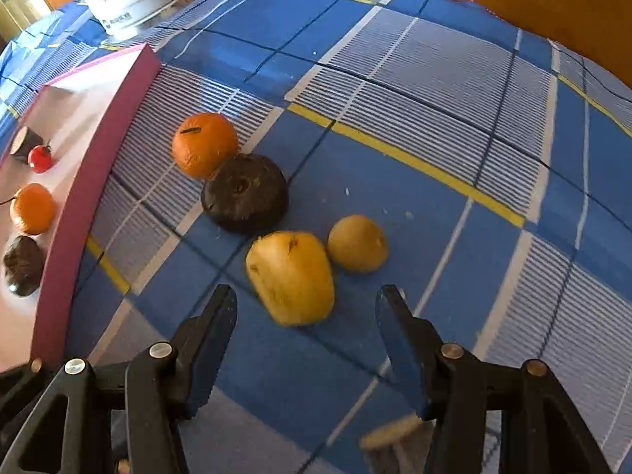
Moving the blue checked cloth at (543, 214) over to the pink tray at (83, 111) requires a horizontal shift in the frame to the left.
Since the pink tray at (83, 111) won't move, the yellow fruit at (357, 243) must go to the left in the image to meet it.
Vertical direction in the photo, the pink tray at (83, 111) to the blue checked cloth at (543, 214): down.
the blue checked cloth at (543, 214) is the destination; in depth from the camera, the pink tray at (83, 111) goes closer
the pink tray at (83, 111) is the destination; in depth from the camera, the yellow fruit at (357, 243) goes farther
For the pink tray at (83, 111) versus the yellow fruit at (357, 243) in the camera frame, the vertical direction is up.
